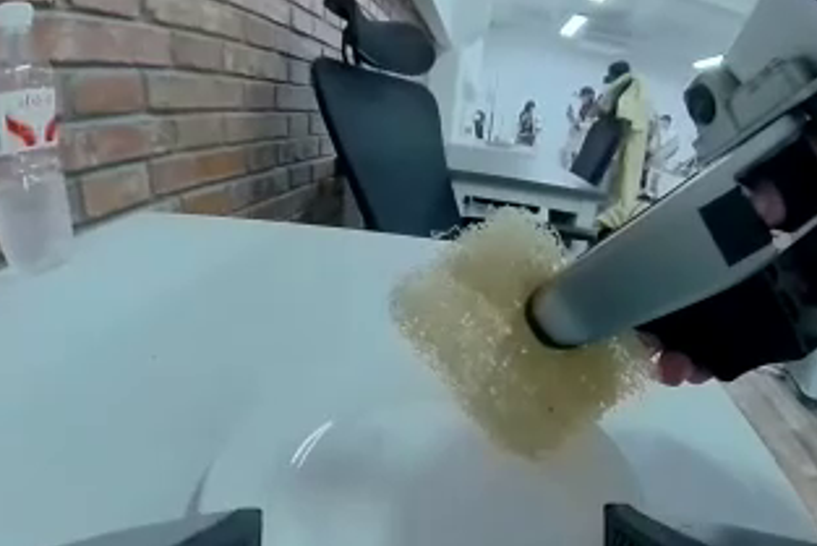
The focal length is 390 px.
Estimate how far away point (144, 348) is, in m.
0.19
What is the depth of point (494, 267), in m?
0.14
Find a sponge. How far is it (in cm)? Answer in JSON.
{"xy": [525, 390], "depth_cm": 13.4}
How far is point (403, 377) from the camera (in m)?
0.20
